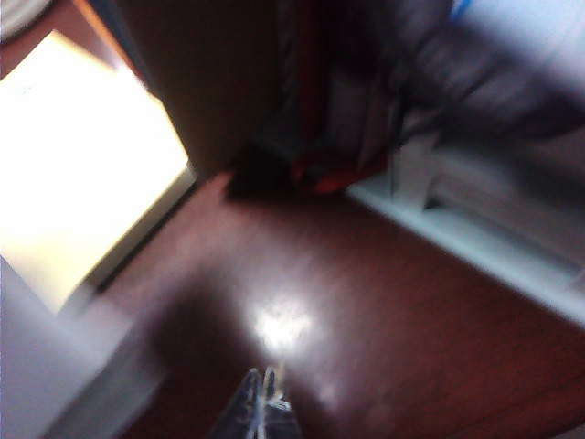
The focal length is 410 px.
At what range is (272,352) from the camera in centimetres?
23.0

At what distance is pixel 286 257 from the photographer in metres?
0.252

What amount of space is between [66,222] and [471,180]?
0.249 metres

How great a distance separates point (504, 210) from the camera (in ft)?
0.608

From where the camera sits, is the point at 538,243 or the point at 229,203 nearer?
the point at 538,243

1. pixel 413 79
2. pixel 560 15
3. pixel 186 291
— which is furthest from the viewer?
pixel 186 291

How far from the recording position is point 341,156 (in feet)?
0.855

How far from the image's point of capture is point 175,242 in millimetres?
271

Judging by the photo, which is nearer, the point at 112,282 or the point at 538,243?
the point at 538,243

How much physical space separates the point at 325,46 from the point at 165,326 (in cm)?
17.9

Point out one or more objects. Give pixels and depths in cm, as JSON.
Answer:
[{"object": "bright slab", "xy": [82, 164], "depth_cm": 29.6}]

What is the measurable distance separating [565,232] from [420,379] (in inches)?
3.88

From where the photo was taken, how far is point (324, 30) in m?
0.179

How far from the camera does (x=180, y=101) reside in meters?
0.189

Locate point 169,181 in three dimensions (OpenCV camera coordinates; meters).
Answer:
(-0.084, -0.024, 0.274)

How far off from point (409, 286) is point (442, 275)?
0.019 m

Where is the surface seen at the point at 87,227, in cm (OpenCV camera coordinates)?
(-13.7, 0.6, 27.2)

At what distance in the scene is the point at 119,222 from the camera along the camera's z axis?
26.8cm
